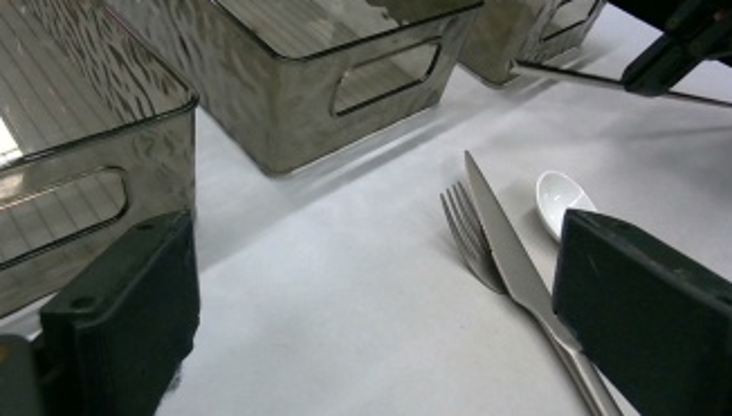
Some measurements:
[INFO] the white spoon seen at (562,196) or the spot at (672,178) farther away: the spot at (672,178)
[INFO] nearest to cam (the fork seen at (470,230)|the spot at (252,52)): the spot at (252,52)
[INFO] measured depth of the knife seen at (508,255): 26 cm
[INFO] which nearer the spot at (555,336) or the spot at (724,84): the spot at (555,336)
[INFO] the spot at (418,158) range from camera: 31 cm
[INFO] distance camera to the spot at (537,338): 24 cm
